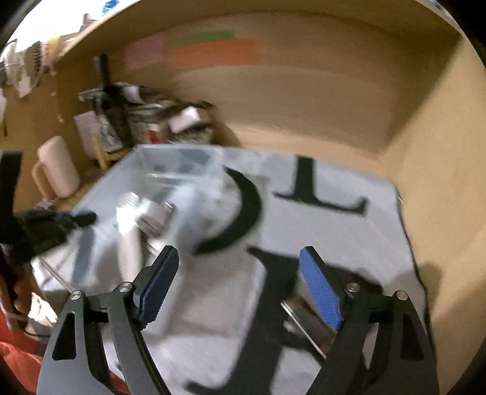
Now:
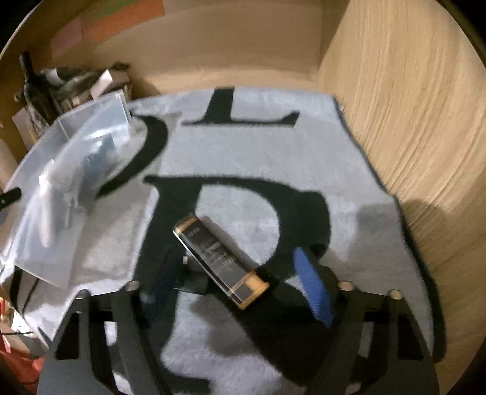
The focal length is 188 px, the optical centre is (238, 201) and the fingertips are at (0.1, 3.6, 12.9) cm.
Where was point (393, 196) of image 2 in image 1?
[424, 287]
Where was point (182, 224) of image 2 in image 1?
[292, 303]
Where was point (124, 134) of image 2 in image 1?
[215, 188]
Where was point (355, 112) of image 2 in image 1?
[413, 206]
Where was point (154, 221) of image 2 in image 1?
[264, 294]
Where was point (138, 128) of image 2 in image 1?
[228, 185]
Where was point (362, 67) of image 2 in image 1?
[429, 163]
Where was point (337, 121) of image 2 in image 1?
[396, 212]
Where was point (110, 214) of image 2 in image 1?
[214, 276]
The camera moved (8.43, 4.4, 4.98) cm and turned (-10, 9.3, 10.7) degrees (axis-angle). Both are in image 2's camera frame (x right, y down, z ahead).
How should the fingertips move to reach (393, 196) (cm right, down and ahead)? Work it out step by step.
In image 1: (424, 287)
Lens distortion: too large to triangulate
Depth by eye ~ 14.3 cm
Right of the camera ~ 15.9 cm
Down from the camera ~ -0.6 cm
Offset = (right, down, depth) - fingertips = (15.9, -0.6, 14.3) - (0.1, 3.6, 12.9) = (15.8, -4.2, 1.4) cm
Between the fingers? no
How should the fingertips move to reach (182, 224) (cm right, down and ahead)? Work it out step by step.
In image 1: (292, 303)
Lens distortion: too large to triangulate
Depth by eye ~ 14.1 cm
Right of the camera = (x - centre x) * depth / focal length = (182 - 238) * 14.1 / 188 = -4.2 cm
Down from the camera = (y - centre y) * depth / focal length = (224 - 201) * 14.1 / 188 = 1.7 cm
Offset = (right, down, depth) - fingertips = (-4.2, 1.7, 14.1) - (0.1, 3.6, 12.9) = (-4.3, -1.9, 1.2) cm
Between the fingers? no
